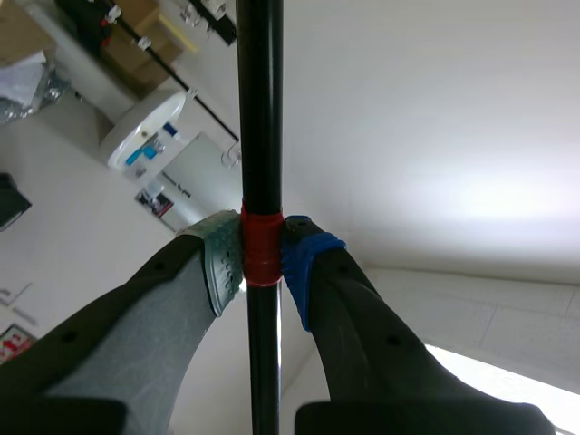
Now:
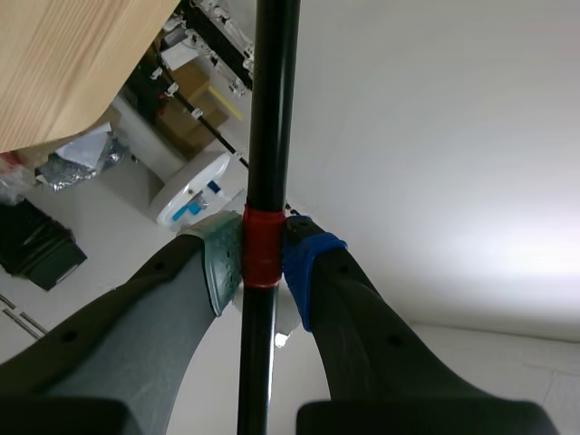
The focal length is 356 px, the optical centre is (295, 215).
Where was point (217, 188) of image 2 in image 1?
[174, 131]
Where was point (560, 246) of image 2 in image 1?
[512, 191]
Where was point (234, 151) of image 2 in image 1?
[188, 88]
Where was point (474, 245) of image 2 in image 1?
[432, 190]
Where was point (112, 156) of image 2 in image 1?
[51, 92]
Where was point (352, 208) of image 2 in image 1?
[315, 153]
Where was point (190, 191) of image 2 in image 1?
[144, 133]
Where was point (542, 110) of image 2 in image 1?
[507, 50]
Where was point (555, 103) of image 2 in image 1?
[521, 43]
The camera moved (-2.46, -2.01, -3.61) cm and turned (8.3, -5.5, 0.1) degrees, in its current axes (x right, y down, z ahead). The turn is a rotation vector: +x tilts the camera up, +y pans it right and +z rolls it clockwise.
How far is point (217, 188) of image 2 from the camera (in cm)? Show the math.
Same point in image 1: (174, 131)
Lens distortion: small
With the camera's turn undone = (174, 131) rotated by (-8.3, 5.5, -0.1) degrees = (213, 186)
Parallax in x = 213 - 217 = -4 px, too small to triangulate
Estimated depth ≈ 242.8 cm
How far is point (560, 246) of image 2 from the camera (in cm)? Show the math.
Same point in image 1: (512, 191)
Lens distortion: small
With the camera's turn undone = (512, 191) rotated by (-8.3, 5.5, -0.1) degrees = (562, 242)
Parallax in y = 242 - 246 = -4 px, too small to triangulate
Estimated depth ≈ 141.8 cm
